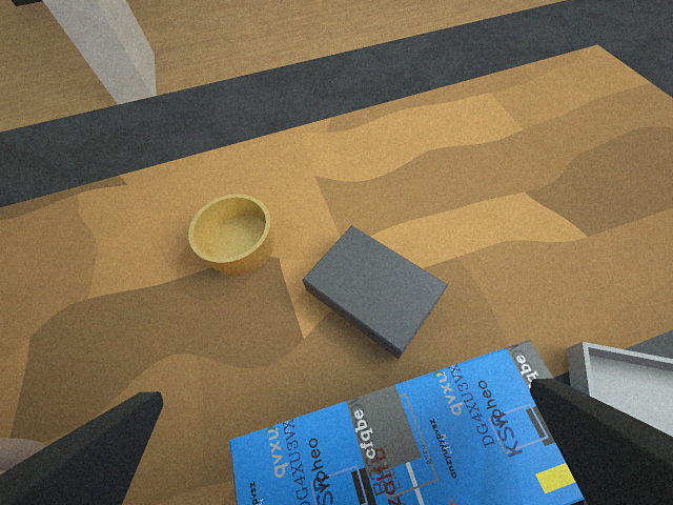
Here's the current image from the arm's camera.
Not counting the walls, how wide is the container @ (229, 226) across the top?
About 1.8 inches.
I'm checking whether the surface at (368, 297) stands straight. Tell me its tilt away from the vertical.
About 90°.
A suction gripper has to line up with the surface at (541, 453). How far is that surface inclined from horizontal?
About 0°.
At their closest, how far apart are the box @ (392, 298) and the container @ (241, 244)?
About 1.3 inches.
